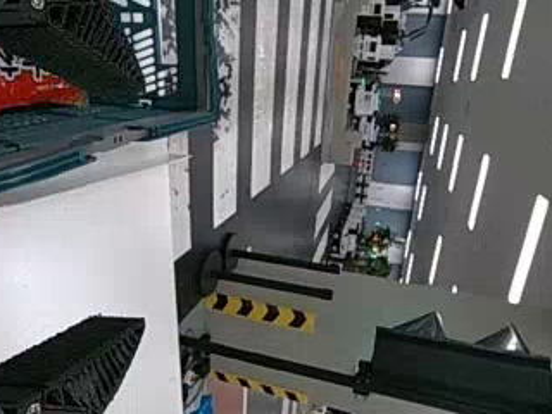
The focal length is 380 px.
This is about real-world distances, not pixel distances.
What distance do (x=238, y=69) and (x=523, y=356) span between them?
237.2 centimetres

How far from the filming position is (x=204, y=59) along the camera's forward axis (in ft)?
1.253

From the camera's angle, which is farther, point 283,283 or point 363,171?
point 363,171

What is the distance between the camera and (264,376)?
8.915ft

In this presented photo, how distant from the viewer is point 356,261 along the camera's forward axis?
417.92 inches

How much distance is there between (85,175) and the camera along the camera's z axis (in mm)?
417

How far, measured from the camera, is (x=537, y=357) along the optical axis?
1517 mm

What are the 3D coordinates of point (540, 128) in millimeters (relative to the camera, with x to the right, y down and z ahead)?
(2869, -852, 3937)

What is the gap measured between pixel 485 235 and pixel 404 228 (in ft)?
29.816

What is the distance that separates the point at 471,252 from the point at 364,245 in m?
5.178

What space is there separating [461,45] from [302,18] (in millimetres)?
6854

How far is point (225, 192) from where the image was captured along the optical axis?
2783 millimetres

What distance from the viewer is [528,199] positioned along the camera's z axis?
3.993 metres

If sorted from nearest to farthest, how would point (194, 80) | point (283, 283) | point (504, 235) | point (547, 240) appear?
point (194, 80) < point (283, 283) < point (547, 240) < point (504, 235)

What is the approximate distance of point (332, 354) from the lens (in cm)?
252.2

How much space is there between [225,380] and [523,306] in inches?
91.56

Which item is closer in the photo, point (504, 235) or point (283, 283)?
point (283, 283)

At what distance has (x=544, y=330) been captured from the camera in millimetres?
2480

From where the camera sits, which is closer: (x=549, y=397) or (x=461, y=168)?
(x=549, y=397)

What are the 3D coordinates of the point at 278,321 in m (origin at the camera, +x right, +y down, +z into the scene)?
(0.019, 0.781, 2.545)

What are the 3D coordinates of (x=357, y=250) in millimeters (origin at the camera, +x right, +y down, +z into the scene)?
(2398, 1290, 10900)

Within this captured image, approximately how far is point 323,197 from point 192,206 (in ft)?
18.042

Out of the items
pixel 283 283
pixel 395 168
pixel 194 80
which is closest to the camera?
pixel 194 80
